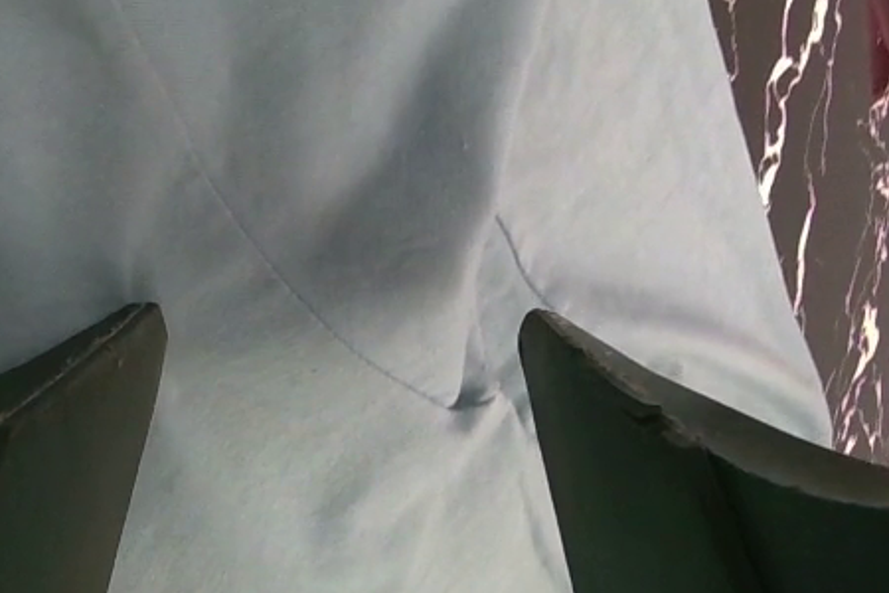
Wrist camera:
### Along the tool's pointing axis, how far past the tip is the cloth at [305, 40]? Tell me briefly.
About 46 mm along the axis.

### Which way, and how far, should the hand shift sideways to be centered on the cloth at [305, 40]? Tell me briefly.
That's 7 mm to the left.

